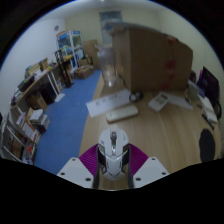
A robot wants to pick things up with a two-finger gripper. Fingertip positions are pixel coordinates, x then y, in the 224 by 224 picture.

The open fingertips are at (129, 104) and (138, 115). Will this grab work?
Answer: No

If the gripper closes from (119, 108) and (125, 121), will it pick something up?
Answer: Yes

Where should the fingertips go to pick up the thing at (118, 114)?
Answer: [[115, 108], [125, 123]]

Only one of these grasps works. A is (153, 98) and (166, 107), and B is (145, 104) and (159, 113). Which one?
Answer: A

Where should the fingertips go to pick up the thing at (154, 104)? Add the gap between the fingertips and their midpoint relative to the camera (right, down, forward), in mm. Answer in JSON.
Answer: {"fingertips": [[152, 98], [166, 107]], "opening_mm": 77, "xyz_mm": [211, -40, 347]}

